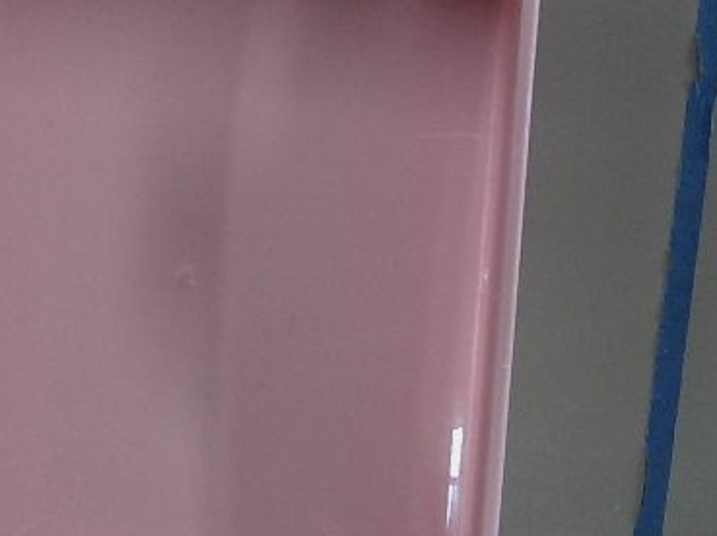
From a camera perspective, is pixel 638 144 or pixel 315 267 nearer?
pixel 638 144

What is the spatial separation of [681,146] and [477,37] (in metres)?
0.083

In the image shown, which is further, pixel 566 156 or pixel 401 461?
pixel 401 461

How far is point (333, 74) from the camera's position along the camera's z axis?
0.331m

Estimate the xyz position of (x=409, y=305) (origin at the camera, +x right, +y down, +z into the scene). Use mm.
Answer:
(19, 14, 338)

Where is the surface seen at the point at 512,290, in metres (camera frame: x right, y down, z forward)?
(0.041, 0.006, 0.239)

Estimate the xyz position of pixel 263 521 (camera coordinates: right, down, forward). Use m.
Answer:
(-0.037, 0.097, 0.358)

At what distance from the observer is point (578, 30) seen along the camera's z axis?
0.317 meters

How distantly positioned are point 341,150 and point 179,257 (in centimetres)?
7.5

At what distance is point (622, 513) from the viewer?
0.337 m

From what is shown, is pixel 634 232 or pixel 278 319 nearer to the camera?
pixel 634 232

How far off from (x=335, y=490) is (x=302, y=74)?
0.158 m

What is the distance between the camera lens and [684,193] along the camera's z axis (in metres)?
0.319

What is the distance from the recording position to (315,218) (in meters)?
0.339

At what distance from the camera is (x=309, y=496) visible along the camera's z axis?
0.353m

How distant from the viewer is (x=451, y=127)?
0.327 m

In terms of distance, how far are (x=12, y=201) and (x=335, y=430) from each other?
0.508ft

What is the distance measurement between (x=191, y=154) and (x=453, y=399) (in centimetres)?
13.6

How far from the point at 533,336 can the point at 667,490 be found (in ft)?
0.243

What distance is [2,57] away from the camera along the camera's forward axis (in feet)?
1.149

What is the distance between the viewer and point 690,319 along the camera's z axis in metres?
0.325
